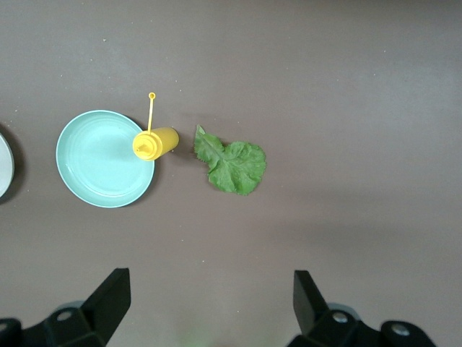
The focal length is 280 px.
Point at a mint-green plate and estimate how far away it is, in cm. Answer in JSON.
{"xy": [100, 162], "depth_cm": 57.9}
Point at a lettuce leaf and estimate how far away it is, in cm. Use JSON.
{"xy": [235, 168], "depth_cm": 57.8}
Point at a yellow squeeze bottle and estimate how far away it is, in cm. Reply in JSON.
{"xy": [156, 142], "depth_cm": 43.1}
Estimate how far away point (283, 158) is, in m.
0.582
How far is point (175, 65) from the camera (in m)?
0.545
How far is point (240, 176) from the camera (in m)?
0.580
